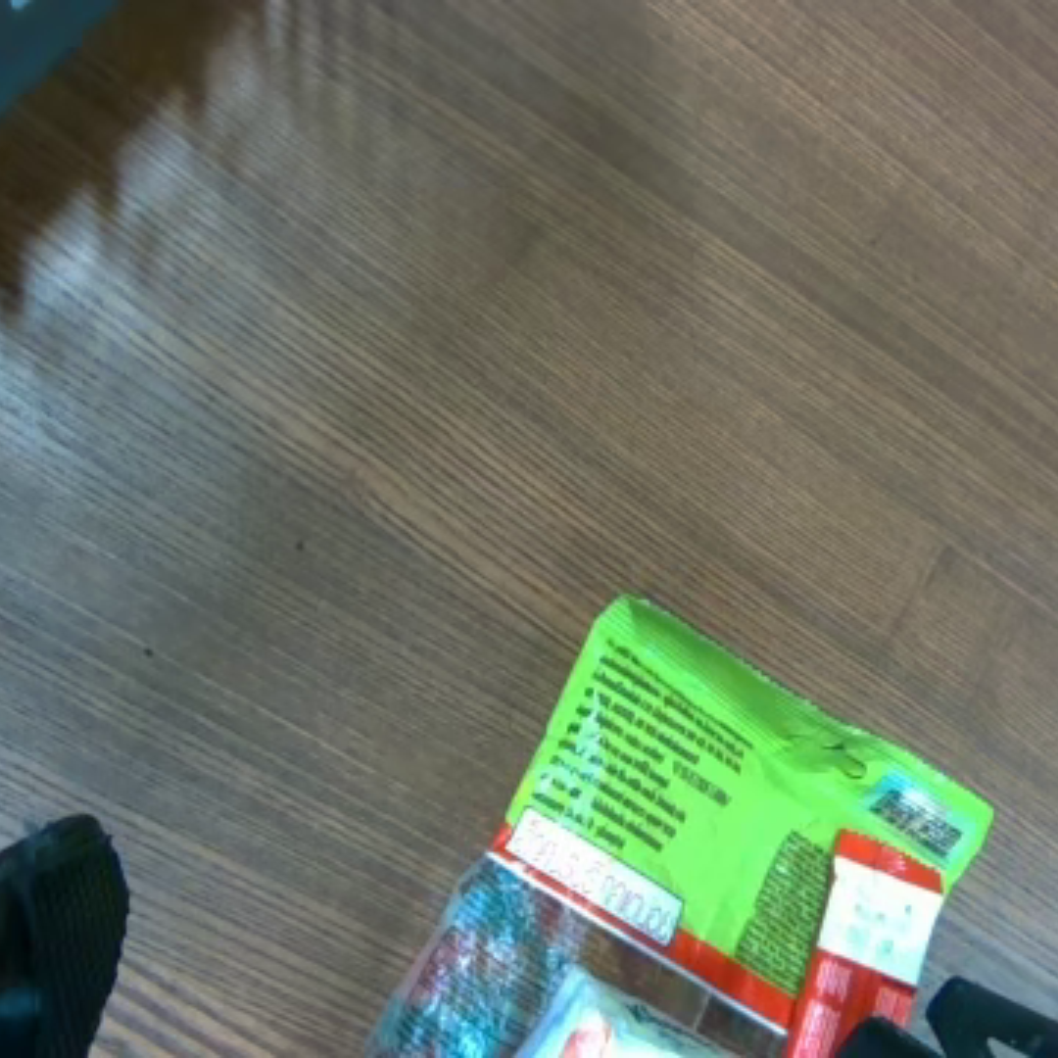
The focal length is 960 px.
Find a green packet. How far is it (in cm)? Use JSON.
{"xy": [700, 780], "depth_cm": 25.3}
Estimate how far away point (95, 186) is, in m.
0.25
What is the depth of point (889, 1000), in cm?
24.9
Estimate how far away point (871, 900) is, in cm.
25.3
